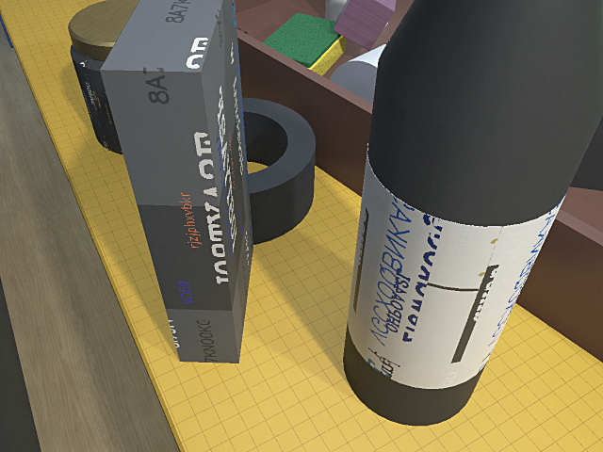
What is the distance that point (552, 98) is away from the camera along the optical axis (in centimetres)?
15.7

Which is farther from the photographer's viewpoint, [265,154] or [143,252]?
[265,154]

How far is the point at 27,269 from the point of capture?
1377 mm

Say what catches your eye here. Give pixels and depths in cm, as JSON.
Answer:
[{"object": "box", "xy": [187, 165], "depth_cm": 21.4}]

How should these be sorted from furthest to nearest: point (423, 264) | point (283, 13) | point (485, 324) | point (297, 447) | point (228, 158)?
point (283, 13), point (297, 447), point (228, 158), point (485, 324), point (423, 264)

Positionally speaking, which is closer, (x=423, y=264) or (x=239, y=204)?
(x=423, y=264)

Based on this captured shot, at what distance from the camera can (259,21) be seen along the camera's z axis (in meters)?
0.627

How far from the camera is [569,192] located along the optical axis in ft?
1.384

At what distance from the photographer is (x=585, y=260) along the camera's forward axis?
29.5 centimetres

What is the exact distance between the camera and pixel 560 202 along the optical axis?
0.194 metres

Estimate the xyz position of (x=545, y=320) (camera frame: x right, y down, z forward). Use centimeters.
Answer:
(15.0, 5.8, 33.8)

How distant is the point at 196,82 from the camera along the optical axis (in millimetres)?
188

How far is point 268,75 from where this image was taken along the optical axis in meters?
0.435

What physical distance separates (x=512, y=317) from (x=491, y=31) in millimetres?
234

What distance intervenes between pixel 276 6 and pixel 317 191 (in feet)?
1.094

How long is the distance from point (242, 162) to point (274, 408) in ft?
0.446

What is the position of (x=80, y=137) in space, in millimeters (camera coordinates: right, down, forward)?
(-189, -75, 470)

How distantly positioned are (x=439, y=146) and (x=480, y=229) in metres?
0.036
